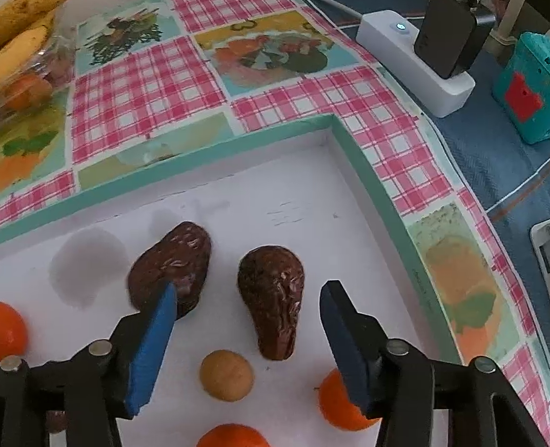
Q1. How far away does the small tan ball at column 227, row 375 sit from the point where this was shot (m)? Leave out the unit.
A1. 0.134

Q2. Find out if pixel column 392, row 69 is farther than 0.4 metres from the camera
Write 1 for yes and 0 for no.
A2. 0

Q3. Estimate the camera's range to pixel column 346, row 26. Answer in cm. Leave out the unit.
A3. 27.1

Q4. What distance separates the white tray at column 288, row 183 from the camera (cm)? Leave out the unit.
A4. 19.4

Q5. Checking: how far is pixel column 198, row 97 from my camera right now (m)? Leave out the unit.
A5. 0.214

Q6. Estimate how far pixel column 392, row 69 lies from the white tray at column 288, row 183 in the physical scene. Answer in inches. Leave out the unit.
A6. 6.0

